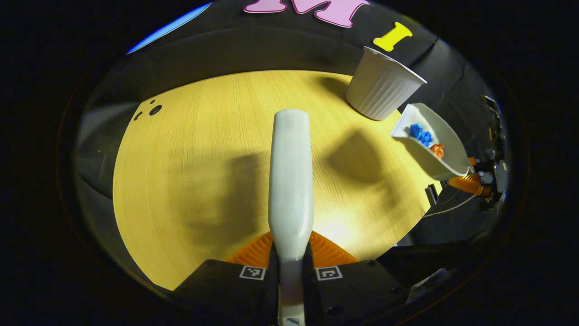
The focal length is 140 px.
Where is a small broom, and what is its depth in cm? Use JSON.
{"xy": [291, 181], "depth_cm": 11.1}
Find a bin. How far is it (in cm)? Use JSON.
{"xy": [382, 86], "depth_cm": 25.4}
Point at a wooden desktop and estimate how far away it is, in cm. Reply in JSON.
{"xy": [190, 172], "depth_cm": 22.8}
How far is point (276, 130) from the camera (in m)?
0.13
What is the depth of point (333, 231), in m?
0.22
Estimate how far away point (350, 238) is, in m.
0.21
